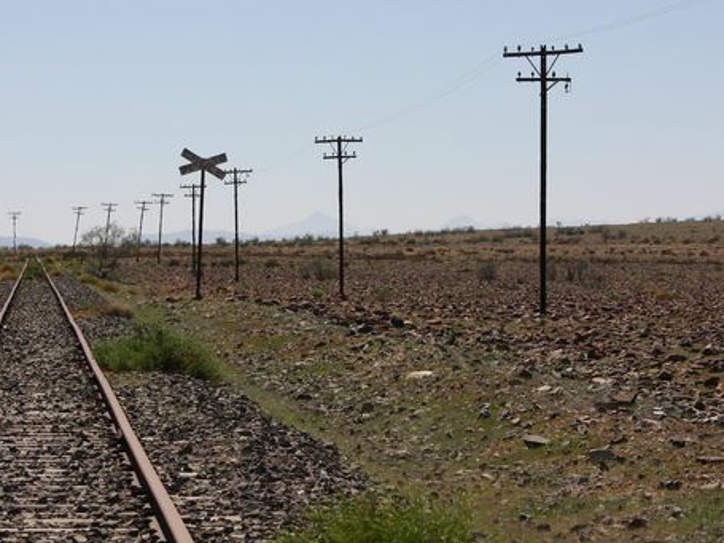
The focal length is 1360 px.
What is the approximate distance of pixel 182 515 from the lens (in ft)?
38.1

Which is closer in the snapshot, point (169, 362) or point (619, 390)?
point (619, 390)

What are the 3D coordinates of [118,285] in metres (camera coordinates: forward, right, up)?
(73.13, -13.07, -0.77)

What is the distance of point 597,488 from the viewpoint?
13.9m

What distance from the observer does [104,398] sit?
64.9 ft

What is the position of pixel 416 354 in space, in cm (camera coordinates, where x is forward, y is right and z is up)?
(2532, 101, -154)

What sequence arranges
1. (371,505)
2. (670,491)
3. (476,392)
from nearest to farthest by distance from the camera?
(371,505), (670,491), (476,392)

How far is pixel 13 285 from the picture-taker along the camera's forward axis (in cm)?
7006

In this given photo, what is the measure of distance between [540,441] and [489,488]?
1930 millimetres

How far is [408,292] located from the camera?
5505cm

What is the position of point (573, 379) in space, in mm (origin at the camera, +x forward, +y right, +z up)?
(20814, 3245, -1660)

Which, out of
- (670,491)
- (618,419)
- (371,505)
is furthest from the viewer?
(618,419)

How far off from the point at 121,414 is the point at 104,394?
115 inches

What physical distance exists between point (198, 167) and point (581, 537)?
38.5 m

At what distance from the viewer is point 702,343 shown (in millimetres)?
27169

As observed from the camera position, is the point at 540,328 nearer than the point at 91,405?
No

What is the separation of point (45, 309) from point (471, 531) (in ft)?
119

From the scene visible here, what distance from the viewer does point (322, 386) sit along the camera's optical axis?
23713 millimetres

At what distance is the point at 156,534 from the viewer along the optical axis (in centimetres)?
1064

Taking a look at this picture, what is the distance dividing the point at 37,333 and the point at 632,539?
24405 millimetres

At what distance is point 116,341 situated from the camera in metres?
28.3

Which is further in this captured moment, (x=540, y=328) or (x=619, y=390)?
(x=540, y=328)

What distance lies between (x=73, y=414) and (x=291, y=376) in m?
7.69
